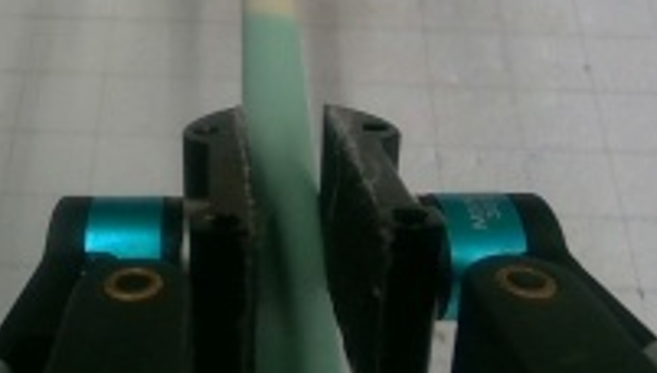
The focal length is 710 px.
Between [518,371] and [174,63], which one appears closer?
[518,371]

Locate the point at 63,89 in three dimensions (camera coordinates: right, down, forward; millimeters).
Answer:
(-77, -28, 197)

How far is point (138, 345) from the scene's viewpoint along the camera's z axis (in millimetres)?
58

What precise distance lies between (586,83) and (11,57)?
0.170 m

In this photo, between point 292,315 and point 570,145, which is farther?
point 570,145

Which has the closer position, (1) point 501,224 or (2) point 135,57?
(1) point 501,224

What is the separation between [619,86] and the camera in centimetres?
22.1

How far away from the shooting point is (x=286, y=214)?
0.302 ft

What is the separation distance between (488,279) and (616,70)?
173mm

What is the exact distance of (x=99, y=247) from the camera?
74 mm

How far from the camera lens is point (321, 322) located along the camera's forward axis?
87 millimetres

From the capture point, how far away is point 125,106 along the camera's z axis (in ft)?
0.648

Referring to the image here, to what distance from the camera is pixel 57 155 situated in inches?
7.42

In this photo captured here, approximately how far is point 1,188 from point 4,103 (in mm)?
27

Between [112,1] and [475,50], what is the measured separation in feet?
0.366

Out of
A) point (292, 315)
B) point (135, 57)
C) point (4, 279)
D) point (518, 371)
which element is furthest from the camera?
point (135, 57)

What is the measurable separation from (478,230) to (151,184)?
0.127 metres

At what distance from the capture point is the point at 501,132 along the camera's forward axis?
209 mm

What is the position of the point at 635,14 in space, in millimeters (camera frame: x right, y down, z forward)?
(93, -53, 233)

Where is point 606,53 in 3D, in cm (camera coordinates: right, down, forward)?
(8.1, -4.0, 22.5)

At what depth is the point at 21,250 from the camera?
177mm

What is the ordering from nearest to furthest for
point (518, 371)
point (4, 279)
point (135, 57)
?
point (518, 371), point (4, 279), point (135, 57)

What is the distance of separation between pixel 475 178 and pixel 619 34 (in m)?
0.070
